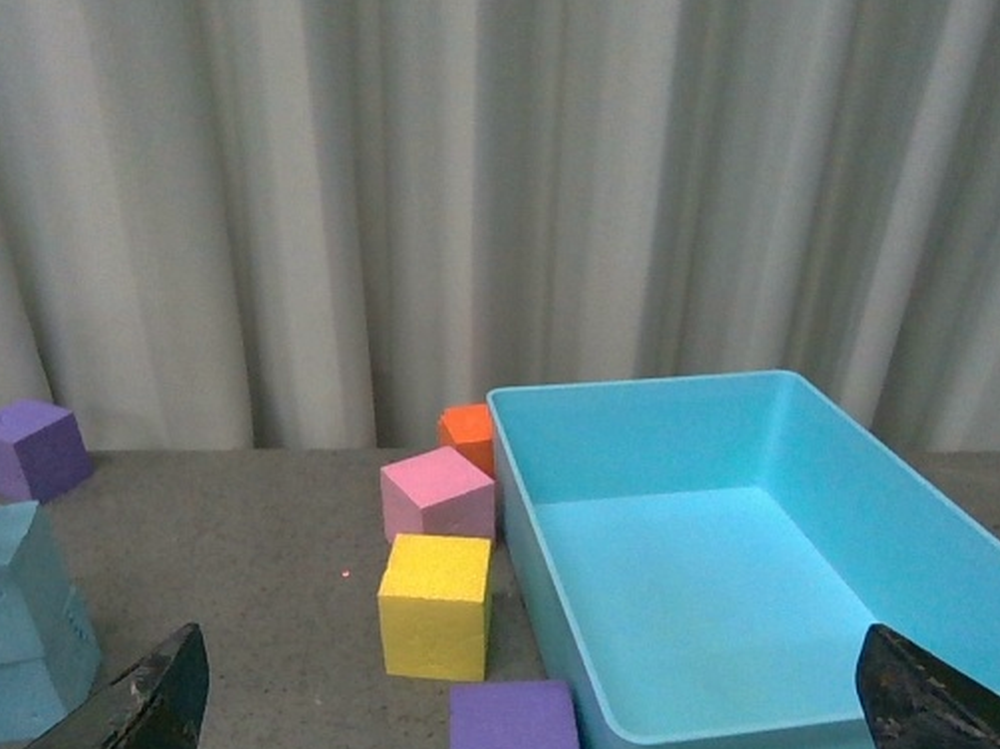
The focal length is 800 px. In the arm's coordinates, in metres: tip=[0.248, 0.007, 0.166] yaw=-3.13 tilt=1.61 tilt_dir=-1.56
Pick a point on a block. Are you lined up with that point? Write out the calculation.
Block: pixel (514, 736)
Where the gripper would land, going straight down: below the image
Gap right in the image ≈ 0.014 m
Gap up in the image ≈ 0.184 m
Image right, in the arm's axes = (cos(yaw), sin(yaw)) = (cos(-3.13), sin(-3.13)) = (-1.000, -0.012)
Image up, in the arm's axes = (-sin(yaw), cos(yaw)) = (0.012, -1.000)
Move = gap right * image right + gap up * image up = 0.014 * (-1.000, -0.012) + 0.184 * (0.012, -1.000) = (-0.012, -0.184) m
Target = tip + move = (0.248, 0.007) + (-0.012, -0.184) = (0.236, -0.177) m
Length of the move = sqrt((-0.012)^2 + (-0.184)^2) = 0.184 m
Lined up (within 0.02 m)? 0.184 >= 0.02, so no
